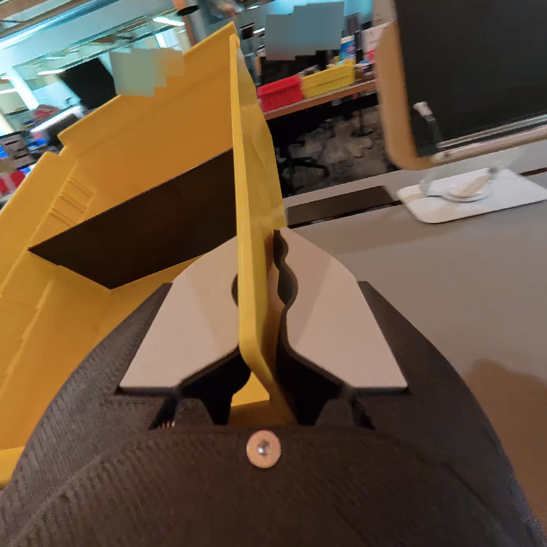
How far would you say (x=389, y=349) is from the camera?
0.244 feet

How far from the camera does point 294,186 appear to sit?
8.524 feet

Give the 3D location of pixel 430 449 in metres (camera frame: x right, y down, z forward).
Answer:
(0.029, 0.032, 0.056)

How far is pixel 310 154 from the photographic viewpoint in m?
3.160

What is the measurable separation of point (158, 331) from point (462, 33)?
0.599m

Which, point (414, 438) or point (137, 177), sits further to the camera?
point (137, 177)

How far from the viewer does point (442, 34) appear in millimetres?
416

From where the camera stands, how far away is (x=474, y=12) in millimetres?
406

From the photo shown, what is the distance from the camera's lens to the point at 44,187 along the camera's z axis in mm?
253

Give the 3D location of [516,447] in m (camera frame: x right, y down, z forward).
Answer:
(0.224, 0.159, 0.281)

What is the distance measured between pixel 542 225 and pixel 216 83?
55.5 centimetres

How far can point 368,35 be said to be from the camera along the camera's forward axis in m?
1.800

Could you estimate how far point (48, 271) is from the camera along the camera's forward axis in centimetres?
23.2

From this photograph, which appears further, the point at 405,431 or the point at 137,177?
the point at 137,177

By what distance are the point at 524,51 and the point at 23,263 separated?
0.683 meters

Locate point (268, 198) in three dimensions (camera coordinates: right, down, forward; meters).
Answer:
(-0.004, -0.042, 0.153)

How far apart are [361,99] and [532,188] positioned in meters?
1.438

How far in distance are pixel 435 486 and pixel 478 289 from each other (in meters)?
0.456

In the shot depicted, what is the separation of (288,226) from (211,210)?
0.487 meters

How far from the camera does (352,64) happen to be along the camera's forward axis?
5.083ft
